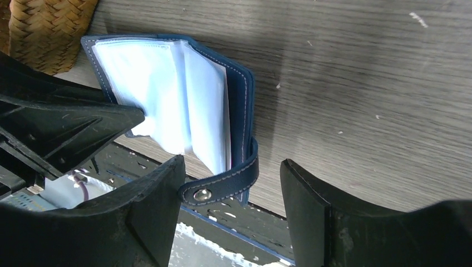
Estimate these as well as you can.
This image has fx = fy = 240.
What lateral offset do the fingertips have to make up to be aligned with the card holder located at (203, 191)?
Left 1.4 centimetres.
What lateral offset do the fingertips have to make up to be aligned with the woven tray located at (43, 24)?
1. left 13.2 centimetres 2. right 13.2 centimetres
1
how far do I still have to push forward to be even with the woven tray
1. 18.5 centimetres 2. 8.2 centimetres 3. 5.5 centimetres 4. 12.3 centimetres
2
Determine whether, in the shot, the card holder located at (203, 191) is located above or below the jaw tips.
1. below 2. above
1
